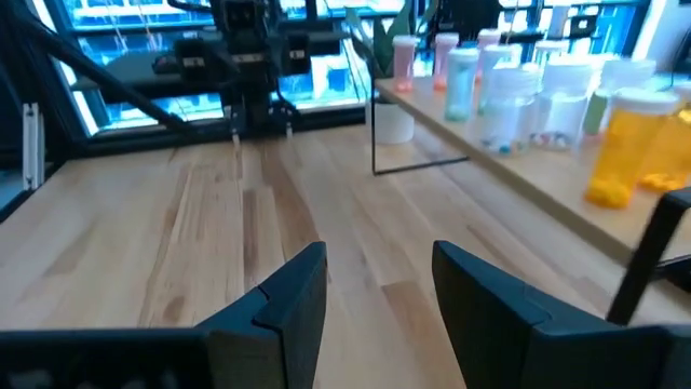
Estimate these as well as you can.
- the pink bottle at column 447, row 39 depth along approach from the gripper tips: 36 centimeters
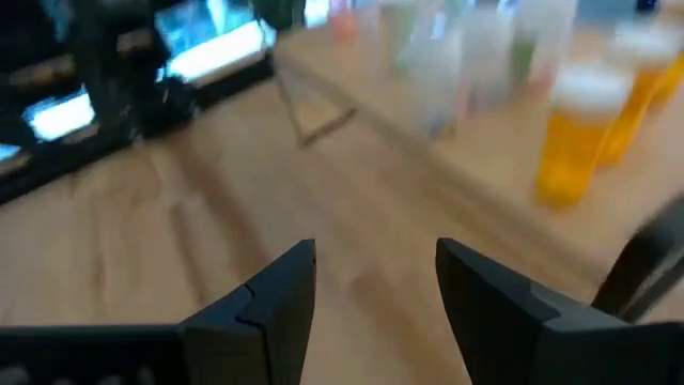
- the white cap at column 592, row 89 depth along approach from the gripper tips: 4 centimeters
